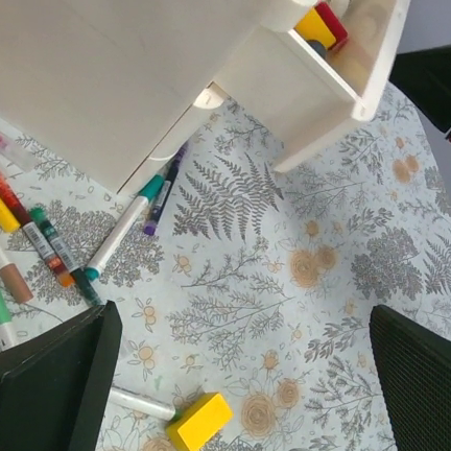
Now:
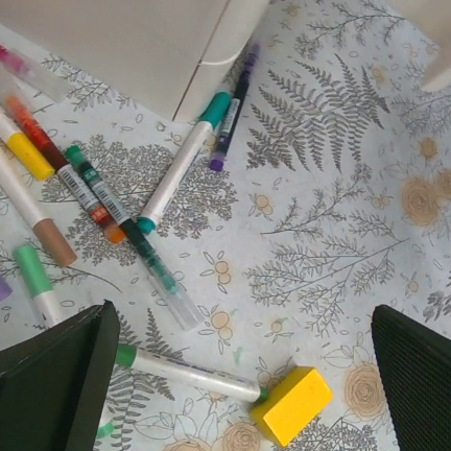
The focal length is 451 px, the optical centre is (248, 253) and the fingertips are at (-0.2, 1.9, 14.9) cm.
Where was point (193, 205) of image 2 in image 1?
[129, 261]
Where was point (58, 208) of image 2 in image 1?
[20, 255]
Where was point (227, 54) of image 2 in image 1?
[167, 154]
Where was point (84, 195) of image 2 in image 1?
[43, 247]
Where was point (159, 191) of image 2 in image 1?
[103, 248]
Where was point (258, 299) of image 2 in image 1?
[176, 337]
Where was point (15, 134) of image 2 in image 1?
out of view
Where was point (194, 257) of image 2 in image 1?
[128, 301]
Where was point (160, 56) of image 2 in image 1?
[116, 149]
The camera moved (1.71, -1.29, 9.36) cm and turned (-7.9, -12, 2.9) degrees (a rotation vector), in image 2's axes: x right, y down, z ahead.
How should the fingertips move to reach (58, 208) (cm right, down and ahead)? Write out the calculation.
Same point in image 1: (20, 255)
Lens distortion: small
Corrected for the turn = (20, 255) rotated by (7.9, 12, -2.9) degrees = (126, 203)
Parallax in x = 126 − 58 = 68 px
Pixels from centre = 126 − 248 = -122 px
Depth = (focal length × move right − pixels from centre × move ahead) ÷ parallax = (451 × 1.71 − (-122) × 9.36) ÷ 68 = (771.21 − (-1141.92)) ÷ 68 = 1913.13 ÷ 68 = 28.1 cm
Right of the camera = (x − centre x) × depth ÷ focal length = (58 − 248) × 28.1 ÷ 451 = -11.8 cm
Down from the camera = (y − centre y) × depth ÷ focal length = (208 − 253) × 28.1 ÷ 451 = -2.8 cm
Offset = (right, down, depth) − fingertips = (-11.8, -2.8, 28.1) − (-0.2, 1.9, 14.9) = (-11.6, -4.7, 13.2) cm
Between the fingers? no
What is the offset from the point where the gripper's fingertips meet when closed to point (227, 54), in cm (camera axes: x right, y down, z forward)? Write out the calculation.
Same point in image 1: (167, 154)
Lens distortion: small
Corrected for the turn = (167, 154) rotated by (7.9, 12, -2.9) degrees = (255, 90)
Parallax in y = 90 − 54 = 36 px
Pixels from centre = 90 − 253 = -163 px
Depth = (focal length × move down − pixels from centre × move ahead) ÷ parallax = (451 × (-1.29) − (-163) × 9.36) ÷ 36 = (-581.79 − (-1525.68)) ÷ 36 = 943.89 ÷ 36 = 26.2 cm
Right of the camera = (x − centre x) × depth ÷ focal length = (227 − 248) × 26.2 ÷ 451 = -1.2 cm
Down from the camera = (y − centre y) × depth ÷ focal length = (54 − 253) × 26.2 ÷ 451 = -11.6 cm
Offset = (right, down, depth) − fingertips = (-1.2, -11.6, 26.2) − (-0.2, 1.9, 14.9) = (-1.0, -13.5, 11.3) cm
Between the fingers? no
